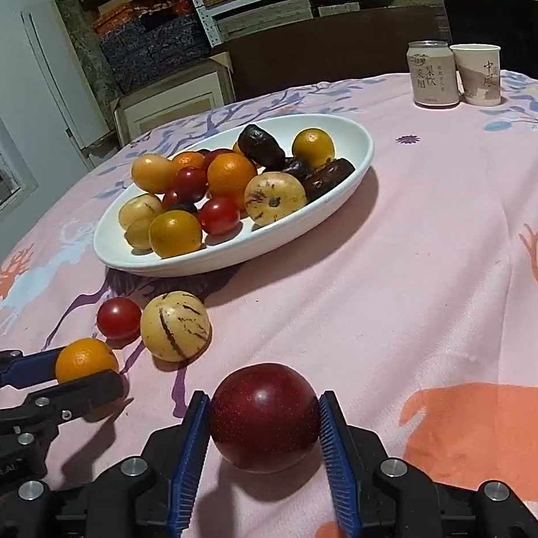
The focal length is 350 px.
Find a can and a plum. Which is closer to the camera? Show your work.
Can: pixel (433, 73), depth ≈ 33.2 cm
Plum: pixel (265, 416), depth ≈ 10.5 cm
Compare the depths: 10.5 < 33.2
Closer to the camera: plum
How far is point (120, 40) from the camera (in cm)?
122.9
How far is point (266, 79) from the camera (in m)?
1.169
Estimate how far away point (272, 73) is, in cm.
114.6
